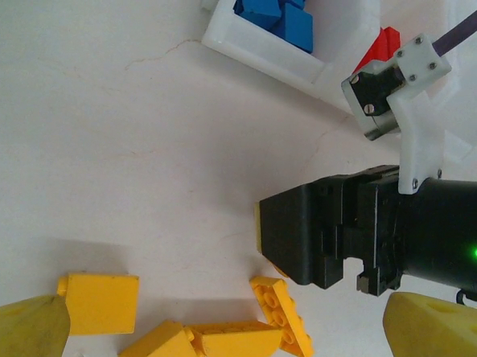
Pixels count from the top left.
Checking alignment with the squarish block located at (100, 301): does the arm go left or right?
Left

How much more must the gripper move forward for its fingers to be level with the squarish block located at (100, 301)?
Roughly 2.4 inches

